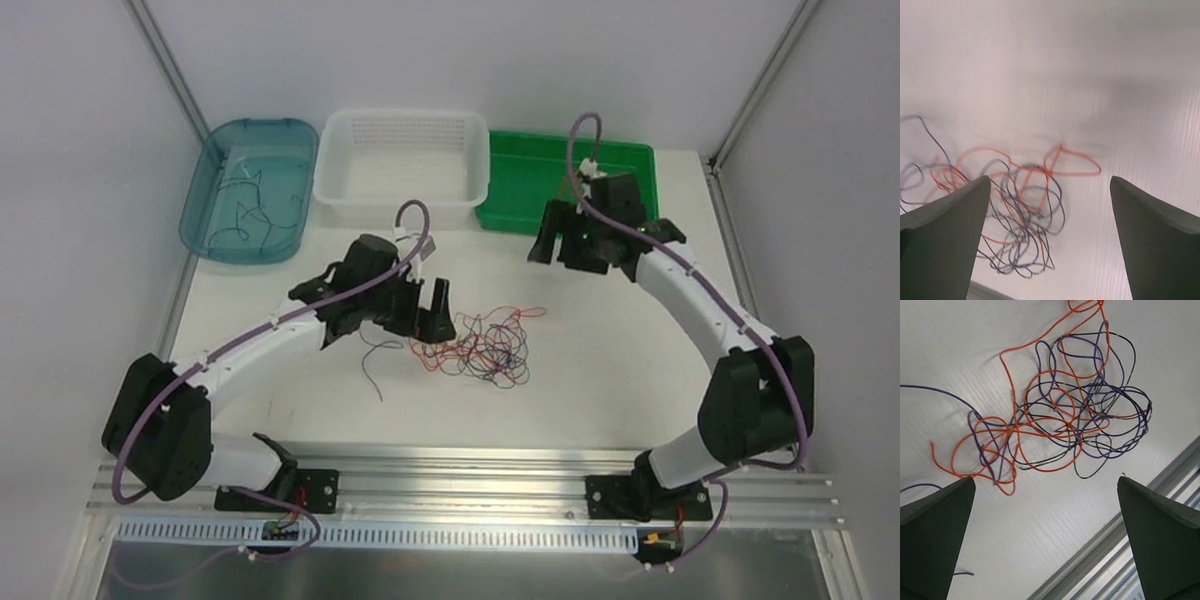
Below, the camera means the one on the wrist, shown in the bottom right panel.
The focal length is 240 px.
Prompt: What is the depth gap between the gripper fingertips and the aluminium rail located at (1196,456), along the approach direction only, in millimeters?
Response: 158

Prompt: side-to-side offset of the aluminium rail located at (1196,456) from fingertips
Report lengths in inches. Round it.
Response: right by 10

